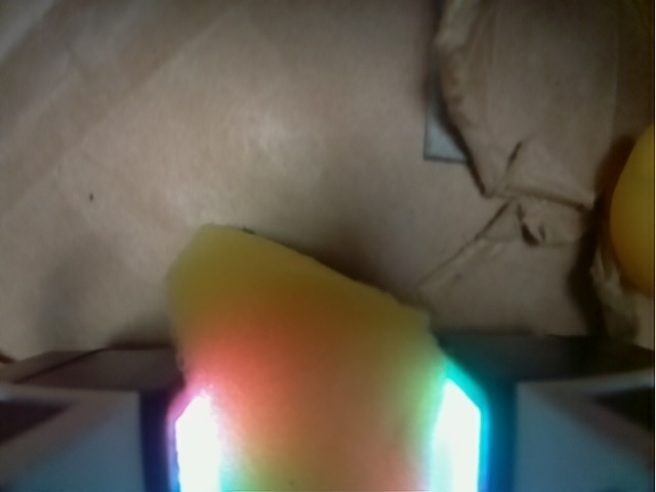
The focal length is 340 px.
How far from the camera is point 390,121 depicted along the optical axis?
0.263 ft

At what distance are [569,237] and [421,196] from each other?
0.123 ft

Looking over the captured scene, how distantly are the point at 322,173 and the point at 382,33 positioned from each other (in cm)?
3.6

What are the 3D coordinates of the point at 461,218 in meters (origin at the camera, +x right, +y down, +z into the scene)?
(0.037, -0.008, 0.083)

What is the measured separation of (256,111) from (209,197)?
0.023 metres

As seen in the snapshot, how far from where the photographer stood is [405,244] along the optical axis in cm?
8.4

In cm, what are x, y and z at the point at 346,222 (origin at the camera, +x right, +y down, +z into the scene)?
(0.9, -0.7, 8.3)

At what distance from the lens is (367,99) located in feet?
0.261

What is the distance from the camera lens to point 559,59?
0.073m

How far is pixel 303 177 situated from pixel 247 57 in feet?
0.102

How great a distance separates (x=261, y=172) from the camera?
0.266 ft

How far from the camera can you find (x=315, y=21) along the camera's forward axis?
0.077 meters

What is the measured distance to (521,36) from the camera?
7.3 centimetres

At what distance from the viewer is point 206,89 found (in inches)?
3.08

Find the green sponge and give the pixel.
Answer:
(308, 359)
